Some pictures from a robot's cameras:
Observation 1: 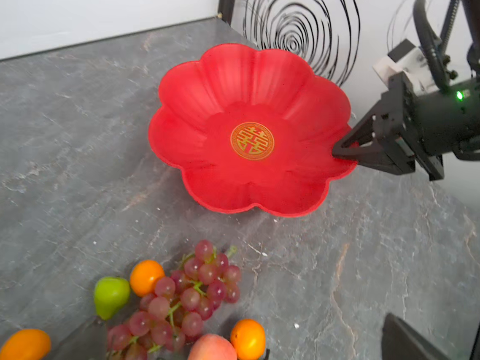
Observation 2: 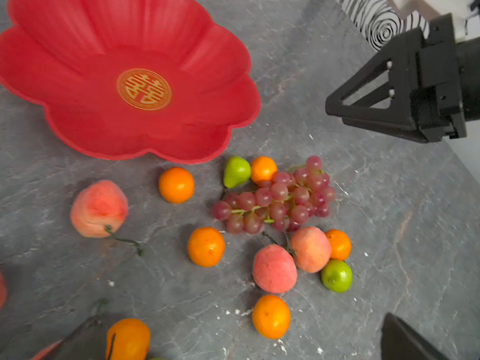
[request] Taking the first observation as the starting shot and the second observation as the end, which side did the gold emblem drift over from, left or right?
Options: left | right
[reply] right
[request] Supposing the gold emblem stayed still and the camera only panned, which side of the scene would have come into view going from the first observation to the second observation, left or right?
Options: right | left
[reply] right
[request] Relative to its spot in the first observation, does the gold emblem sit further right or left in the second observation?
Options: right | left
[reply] left
